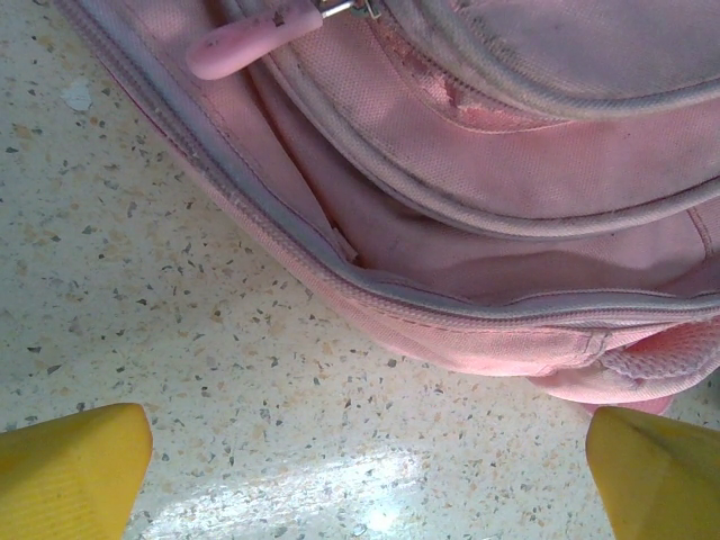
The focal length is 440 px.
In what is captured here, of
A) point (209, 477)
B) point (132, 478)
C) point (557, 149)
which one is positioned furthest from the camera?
point (209, 477)

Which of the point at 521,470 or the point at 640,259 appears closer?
the point at 640,259

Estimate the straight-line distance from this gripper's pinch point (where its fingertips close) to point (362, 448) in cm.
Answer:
7.8

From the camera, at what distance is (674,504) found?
0.224 feet

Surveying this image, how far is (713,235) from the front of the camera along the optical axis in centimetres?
15.1

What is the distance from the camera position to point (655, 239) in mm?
146

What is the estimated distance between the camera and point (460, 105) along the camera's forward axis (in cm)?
11.1

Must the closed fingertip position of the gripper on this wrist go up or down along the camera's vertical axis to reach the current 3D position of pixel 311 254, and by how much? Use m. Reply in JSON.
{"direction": "up", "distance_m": 0.038}

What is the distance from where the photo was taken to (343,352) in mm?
162

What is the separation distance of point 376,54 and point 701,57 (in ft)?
0.268

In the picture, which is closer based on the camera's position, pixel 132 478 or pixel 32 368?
pixel 132 478

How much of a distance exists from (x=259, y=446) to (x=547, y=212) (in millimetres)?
119

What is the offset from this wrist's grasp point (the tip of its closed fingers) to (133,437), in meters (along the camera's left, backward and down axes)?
(0.047, 0.005, 0.000)

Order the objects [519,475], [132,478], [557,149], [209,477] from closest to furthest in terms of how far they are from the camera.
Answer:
[132,478] < [557,149] < [209,477] < [519,475]

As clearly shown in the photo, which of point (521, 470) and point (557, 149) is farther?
point (521, 470)

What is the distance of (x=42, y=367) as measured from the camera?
12.6cm

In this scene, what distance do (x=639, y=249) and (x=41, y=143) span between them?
0.191 metres

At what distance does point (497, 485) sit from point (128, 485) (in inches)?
6.04

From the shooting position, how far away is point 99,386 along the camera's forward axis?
13.2 centimetres

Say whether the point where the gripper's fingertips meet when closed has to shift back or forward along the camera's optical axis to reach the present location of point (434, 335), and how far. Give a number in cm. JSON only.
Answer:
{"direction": "forward", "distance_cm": 2.5}

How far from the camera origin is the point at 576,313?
0.119m

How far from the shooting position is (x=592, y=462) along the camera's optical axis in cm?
9.2

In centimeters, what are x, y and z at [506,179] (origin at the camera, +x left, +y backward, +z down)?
(-4.0, -11.8, -2.4)

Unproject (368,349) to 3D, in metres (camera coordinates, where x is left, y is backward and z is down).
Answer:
(-0.003, -0.166, 0.030)

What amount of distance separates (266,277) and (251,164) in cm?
5.5

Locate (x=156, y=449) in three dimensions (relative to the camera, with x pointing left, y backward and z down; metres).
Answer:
(0.064, -0.137, 0.057)

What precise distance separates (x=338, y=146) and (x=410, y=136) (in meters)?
0.018
